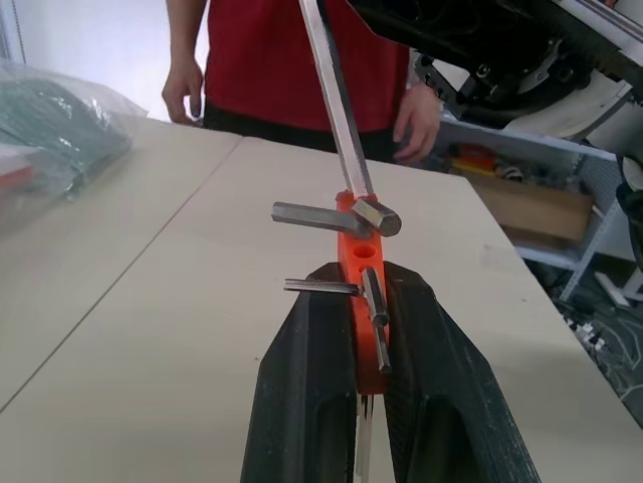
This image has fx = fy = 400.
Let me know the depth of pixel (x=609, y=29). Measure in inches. 3.8 inches
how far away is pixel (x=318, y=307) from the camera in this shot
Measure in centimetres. 7.1 centimetres
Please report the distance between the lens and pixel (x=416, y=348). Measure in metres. 0.064 metres
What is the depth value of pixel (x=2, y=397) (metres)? 0.202 metres
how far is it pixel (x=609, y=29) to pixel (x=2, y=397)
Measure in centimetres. 29.0 centimetres
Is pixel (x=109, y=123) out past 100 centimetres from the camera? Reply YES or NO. NO
